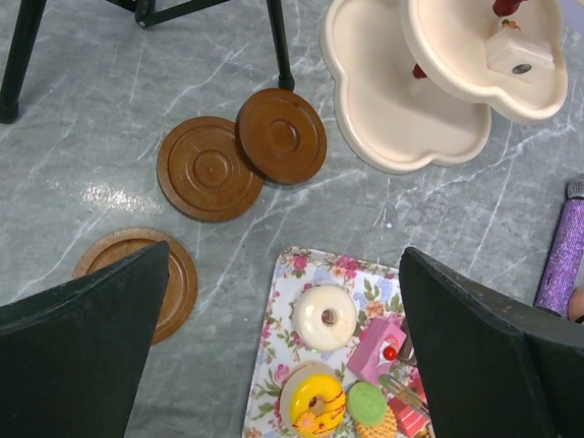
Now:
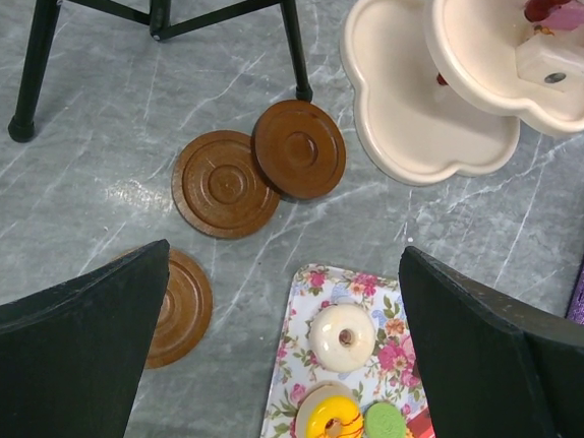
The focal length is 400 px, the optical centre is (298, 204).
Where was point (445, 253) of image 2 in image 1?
[422, 239]
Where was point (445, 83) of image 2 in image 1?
[421, 75]
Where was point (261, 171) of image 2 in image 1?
[245, 156]
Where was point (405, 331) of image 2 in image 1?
[385, 314]
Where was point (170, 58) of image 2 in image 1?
[155, 45]
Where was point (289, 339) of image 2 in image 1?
[273, 321]
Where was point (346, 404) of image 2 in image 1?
[329, 383]
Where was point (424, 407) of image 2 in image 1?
[404, 386]
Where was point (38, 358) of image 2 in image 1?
on the gripper
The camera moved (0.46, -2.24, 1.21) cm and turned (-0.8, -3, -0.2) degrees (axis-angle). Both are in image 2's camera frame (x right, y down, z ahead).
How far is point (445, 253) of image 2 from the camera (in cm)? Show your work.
Same point in image 1: (422, 239)
Lens distortion: small
With the camera's turn undone = (422, 239) rotated by (0.8, 3, 0.2) degrees = (445, 234)
Disparity in y = 234 - 253 = -19 px
Pixels from centre = 234 - 204 = 30 px
Depth = (focal length · move down - pixels from centre · move ahead) / disparity = (400 · (-2.24) - 30 · 1.21) / (-19) = (-896 - 36.3) / (-19) = -932.3 / (-19) = 49.1 cm
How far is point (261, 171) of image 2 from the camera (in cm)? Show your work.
Same point in image 1: (245, 156)
Lens distortion: small
With the camera's turn undone = (245, 156) rotated by (0.8, 3, 0.2) degrees = (266, 150)
Disparity in y = 150 - 171 = -21 px
Pixels from centre = 150 - 204 = -54 px
Depth = (focal length · move down - pixels from centre · move ahead) / disparity = (400 · (-2.24) - (-54) · 1.21) / (-21) = (-896 - (-65.34)) / (-21) = -830.66 / (-21) = 39.6 cm
